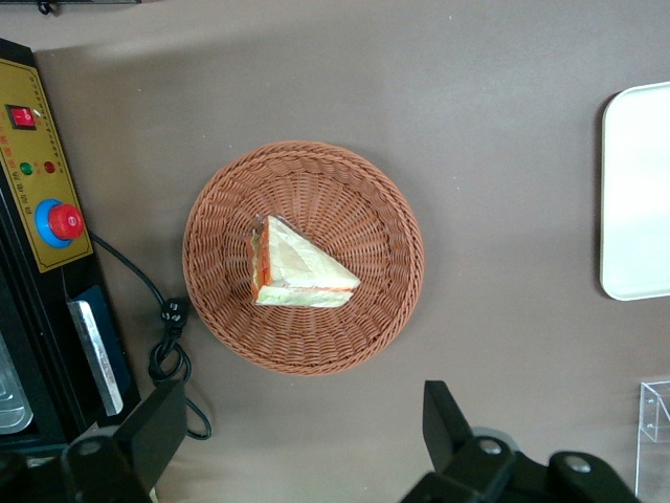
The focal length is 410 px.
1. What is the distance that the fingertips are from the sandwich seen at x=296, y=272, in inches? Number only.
10.9
